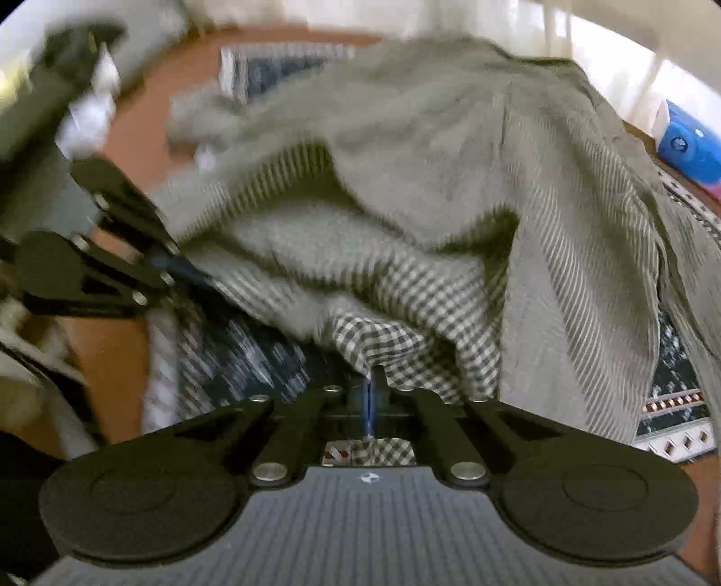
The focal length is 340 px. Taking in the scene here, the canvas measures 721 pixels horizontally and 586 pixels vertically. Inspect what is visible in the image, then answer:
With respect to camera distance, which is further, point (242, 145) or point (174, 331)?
point (242, 145)

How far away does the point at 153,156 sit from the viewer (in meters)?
0.372

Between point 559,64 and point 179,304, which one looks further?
point 559,64

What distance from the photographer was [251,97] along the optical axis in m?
0.398

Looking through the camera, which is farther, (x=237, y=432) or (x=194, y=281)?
(x=194, y=281)

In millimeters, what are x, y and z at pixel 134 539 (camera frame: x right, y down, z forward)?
(-37, 38, 33)

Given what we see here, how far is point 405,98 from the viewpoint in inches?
11.94

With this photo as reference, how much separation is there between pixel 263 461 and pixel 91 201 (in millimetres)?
234

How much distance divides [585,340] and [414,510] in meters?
0.170

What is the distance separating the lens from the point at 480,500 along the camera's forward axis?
0.050 m

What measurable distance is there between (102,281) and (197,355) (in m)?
0.085

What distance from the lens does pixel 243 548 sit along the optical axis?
0.038m

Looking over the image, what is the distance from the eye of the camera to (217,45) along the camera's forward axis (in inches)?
22.61

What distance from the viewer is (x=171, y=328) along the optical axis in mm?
217

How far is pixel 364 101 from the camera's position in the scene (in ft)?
1.002

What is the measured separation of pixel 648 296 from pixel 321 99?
34.9 centimetres

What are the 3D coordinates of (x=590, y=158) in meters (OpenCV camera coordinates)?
(0.179, -0.113, 0.211)
